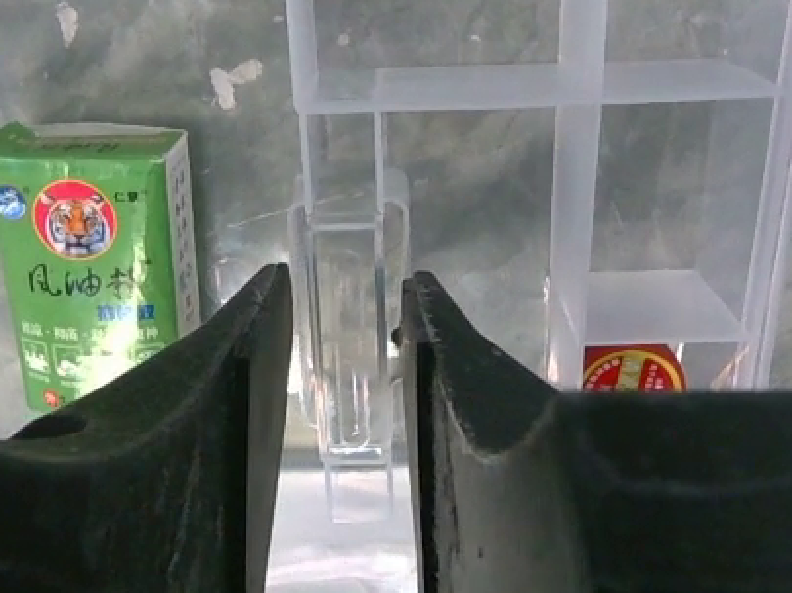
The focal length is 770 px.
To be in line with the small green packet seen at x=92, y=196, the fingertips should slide 4.8 centimetres left.
